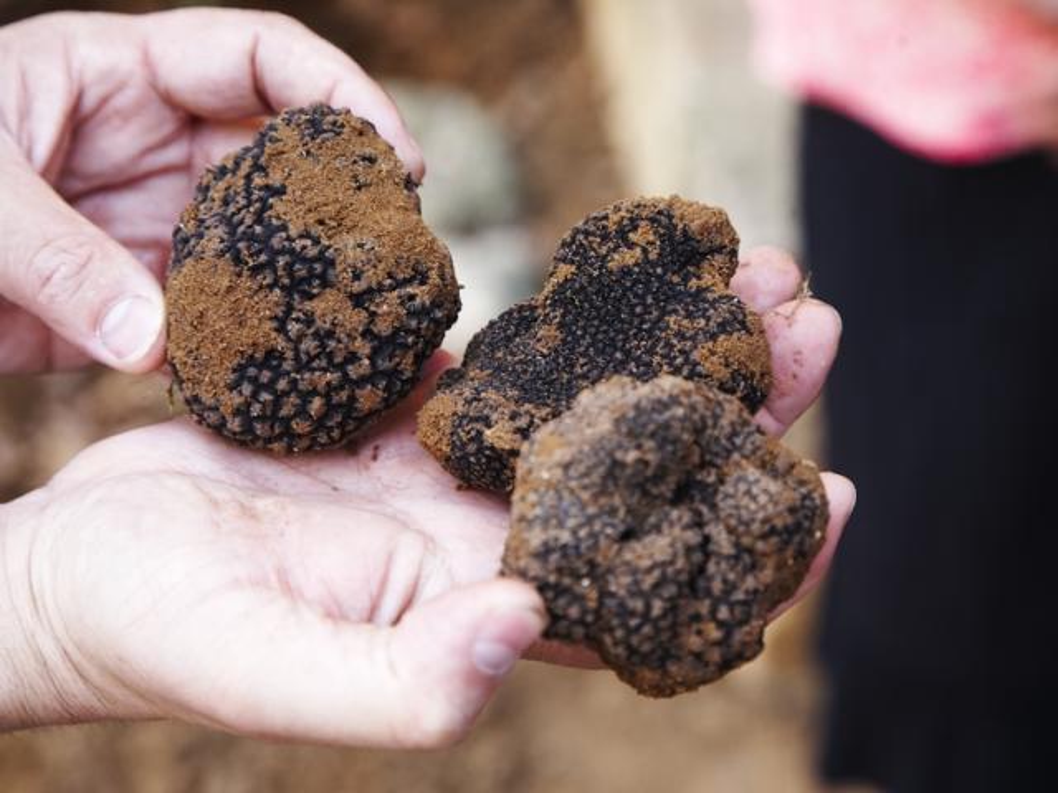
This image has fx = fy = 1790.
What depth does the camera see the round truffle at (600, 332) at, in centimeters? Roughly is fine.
35 centimeters
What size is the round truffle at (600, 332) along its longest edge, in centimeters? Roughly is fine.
7 centimeters
